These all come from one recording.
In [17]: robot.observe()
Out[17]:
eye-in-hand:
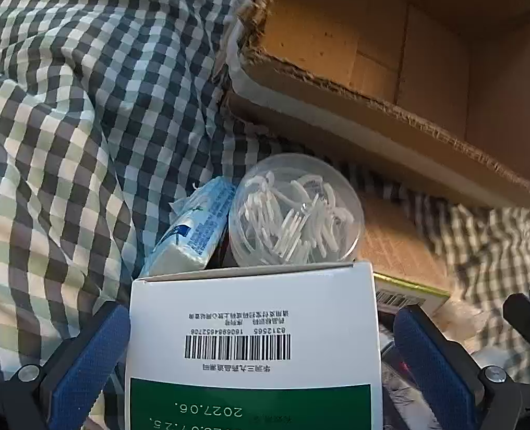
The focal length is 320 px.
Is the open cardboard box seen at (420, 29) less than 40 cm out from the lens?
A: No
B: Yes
B
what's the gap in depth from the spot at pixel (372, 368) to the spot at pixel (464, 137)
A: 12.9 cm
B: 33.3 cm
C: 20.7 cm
C
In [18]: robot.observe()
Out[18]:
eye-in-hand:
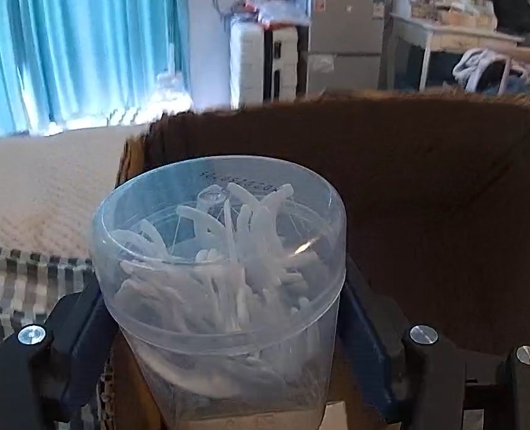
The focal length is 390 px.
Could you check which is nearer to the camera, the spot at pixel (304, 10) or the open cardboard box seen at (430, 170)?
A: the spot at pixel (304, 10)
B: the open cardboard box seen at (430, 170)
B
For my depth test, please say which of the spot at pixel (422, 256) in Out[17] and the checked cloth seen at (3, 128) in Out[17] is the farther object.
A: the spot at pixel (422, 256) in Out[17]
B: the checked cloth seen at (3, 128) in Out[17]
A
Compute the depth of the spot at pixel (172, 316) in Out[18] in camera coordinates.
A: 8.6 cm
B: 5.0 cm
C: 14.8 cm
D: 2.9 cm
A
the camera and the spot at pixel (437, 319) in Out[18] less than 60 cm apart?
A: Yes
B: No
A
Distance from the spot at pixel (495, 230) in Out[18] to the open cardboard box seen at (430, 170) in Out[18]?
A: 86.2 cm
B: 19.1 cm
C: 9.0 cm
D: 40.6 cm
C
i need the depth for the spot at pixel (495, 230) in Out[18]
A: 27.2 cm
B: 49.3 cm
A
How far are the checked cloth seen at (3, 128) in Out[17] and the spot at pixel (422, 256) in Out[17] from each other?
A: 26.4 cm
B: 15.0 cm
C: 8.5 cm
A
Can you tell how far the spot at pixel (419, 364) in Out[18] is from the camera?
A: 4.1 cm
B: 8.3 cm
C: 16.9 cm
B
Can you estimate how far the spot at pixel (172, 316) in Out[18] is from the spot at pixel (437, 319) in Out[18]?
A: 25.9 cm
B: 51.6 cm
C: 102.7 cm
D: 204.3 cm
A
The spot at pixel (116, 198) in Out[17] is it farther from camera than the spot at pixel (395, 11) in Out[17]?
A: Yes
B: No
B
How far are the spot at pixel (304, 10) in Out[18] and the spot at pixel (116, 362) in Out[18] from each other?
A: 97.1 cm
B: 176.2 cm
B
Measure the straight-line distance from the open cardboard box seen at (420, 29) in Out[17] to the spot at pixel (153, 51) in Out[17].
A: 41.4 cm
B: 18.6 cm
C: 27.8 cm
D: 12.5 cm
C
